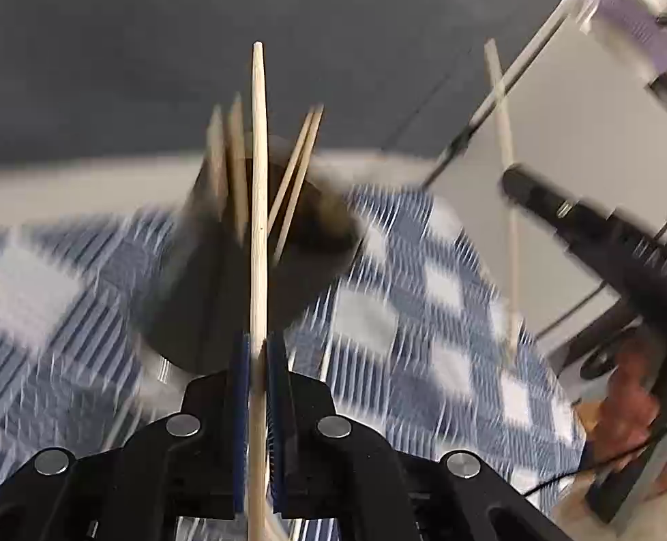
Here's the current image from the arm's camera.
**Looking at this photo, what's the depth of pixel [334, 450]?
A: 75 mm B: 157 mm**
A: 75 mm

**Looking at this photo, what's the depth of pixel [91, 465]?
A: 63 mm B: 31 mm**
A: 63 mm

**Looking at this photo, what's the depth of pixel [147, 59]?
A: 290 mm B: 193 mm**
A: 290 mm

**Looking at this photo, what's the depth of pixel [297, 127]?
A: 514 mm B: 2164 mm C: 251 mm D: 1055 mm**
A: 514 mm

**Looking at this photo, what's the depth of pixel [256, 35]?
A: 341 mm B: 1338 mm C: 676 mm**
A: 341 mm

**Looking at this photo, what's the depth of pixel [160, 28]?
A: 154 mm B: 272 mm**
B: 272 mm

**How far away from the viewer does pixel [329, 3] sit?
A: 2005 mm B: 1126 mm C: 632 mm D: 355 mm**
D: 355 mm

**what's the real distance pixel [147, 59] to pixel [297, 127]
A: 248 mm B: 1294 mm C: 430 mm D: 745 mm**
A: 248 mm

